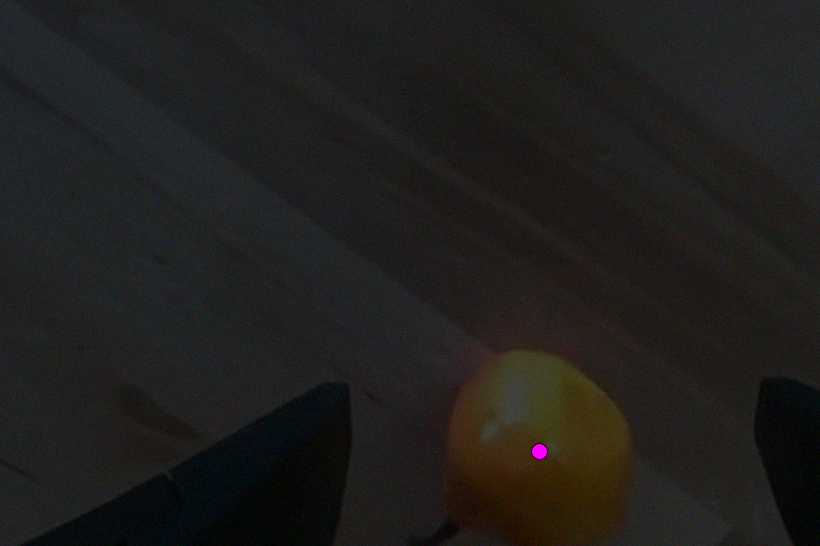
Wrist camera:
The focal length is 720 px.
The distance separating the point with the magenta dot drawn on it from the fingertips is 1 centimetre.
